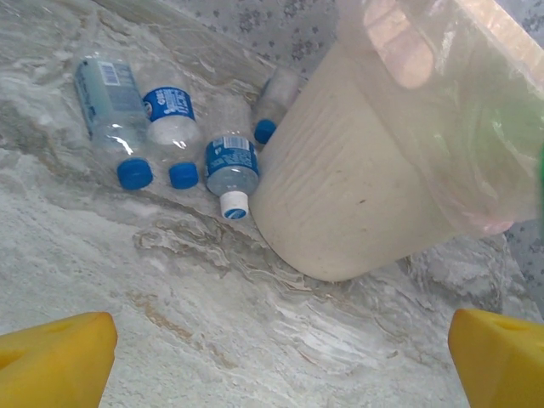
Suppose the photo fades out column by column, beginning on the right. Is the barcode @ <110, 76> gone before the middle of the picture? no
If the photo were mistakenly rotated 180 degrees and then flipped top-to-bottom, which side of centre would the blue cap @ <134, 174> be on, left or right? right
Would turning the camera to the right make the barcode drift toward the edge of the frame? yes
